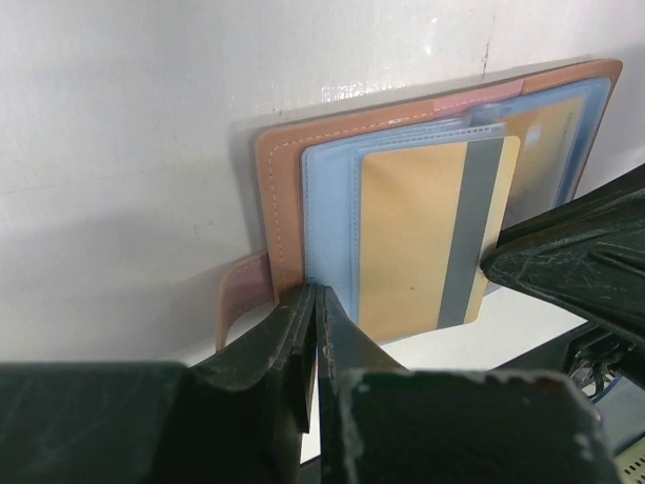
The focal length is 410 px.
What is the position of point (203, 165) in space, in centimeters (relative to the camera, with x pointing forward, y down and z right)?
(11.1, -2.0, -3.2)

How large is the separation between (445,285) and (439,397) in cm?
13.3

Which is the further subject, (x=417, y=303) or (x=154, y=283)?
(x=417, y=303)

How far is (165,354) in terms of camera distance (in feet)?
0.442

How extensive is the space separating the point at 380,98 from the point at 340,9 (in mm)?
28

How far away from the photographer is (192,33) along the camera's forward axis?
95mm

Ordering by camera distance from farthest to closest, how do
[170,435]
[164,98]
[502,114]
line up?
[502,114]
[164,98]
[170,435]

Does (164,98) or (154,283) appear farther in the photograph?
(154,283)

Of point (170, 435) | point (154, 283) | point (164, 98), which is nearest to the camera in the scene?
point (170, 435)

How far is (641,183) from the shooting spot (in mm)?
138

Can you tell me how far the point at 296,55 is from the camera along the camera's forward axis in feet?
0.356

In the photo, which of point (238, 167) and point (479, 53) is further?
point (479, 53)

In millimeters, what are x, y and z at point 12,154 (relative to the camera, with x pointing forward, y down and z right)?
(90, -19, -68)

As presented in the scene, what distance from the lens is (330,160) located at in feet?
0.385

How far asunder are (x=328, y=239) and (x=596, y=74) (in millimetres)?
126

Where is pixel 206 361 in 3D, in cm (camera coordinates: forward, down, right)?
(7.9, 2.3, -2.2)

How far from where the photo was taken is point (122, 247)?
0.111 meters

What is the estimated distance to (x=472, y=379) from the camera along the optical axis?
1.30 inches

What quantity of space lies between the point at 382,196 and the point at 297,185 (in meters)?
0.028

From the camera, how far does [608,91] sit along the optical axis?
163 mm

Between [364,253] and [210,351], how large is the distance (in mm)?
63

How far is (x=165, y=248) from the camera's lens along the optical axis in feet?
0.385

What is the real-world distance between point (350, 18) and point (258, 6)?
26 mm
